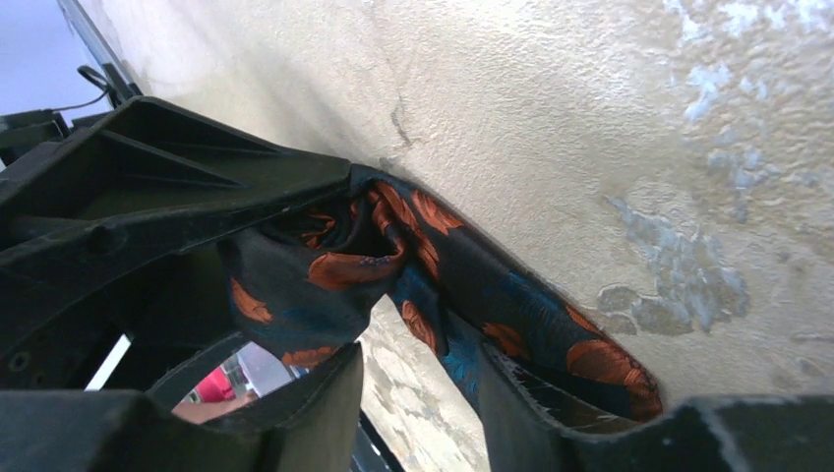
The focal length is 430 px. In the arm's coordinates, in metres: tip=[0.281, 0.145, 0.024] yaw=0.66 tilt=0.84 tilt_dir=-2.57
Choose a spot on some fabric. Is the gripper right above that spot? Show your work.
Fabric: pixel (375, 245)
Going straight down, the gripper lands at: (440, 330)
Gap right in the picture ≈ -0.030 m
Gap up in the picture ≈ 0.023 m
Picture right, in the arm's axes = (cos(yaw), sin(yaw)) = (cos(0.66), sin(0.66)) = (0.790, 0.613)
Picture up, in the arm's axes = (-sin(yaw), cos(yaw)) = (-0.613, 0.790)
Move = gap right × picture right + gap up × picture up = -0.030 × (0.790, 0.613) + 0.023 × (-0.613, 0.790) = (-0.038, 0.000) m
New position = tip + move = (0.281, 0.145) + (-0.038, 0.000) = (0.243, 0.145) m
Distance to move = √((-0.038)² + 0.000²) = 0.038 m
Lined up (within 0.02 m)? 0.038 ≥ 0.02, so no
